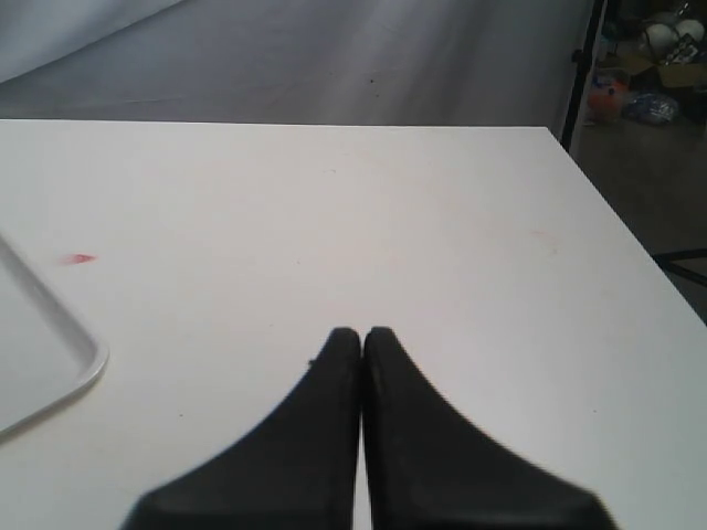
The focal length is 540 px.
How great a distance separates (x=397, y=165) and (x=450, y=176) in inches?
2.53

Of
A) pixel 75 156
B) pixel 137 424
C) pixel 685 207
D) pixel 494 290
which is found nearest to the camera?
pixel 137 424

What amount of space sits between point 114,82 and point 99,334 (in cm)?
109.2

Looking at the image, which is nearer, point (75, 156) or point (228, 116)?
point (75, 156)

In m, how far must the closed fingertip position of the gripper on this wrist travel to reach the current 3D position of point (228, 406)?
0.257

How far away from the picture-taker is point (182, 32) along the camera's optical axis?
1.264 meters

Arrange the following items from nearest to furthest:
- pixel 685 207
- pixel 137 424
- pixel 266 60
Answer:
pixel 137 424 < pixel 266 60 < pixel 685 207

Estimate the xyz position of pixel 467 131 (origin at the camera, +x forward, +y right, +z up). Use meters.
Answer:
(0.745, 0.157, 0.154)

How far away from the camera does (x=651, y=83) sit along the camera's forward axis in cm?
267.6

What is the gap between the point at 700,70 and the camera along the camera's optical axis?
2565 mm

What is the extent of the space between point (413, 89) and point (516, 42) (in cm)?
25.6

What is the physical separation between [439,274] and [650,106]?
2619 millimetres

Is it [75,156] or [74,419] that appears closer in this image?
[74,419]

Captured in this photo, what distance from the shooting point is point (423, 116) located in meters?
1.361

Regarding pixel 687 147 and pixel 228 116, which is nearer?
pixel 228 116

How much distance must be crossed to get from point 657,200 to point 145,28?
1.813 meters

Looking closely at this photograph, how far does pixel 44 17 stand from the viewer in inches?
46.62

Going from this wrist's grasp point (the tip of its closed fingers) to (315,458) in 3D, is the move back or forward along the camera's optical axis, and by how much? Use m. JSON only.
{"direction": "back", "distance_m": 0.054}

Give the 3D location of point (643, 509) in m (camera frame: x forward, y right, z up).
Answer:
(0.307, 0.163, -0.148)

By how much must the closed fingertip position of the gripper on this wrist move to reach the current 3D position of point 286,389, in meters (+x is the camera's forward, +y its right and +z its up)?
(0.247, -0.046, -0.063)

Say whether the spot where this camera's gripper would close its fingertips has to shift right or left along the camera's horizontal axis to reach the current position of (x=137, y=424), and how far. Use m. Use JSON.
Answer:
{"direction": "left", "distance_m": 0.134}

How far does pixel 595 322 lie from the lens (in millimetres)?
434

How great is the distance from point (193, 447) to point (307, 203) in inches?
11.62

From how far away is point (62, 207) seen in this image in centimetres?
54.0

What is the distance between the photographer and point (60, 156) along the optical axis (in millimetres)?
631

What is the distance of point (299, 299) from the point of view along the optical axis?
0.442 meters

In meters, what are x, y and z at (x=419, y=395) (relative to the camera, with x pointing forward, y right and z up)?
(0.086, 0.011, -0.024)
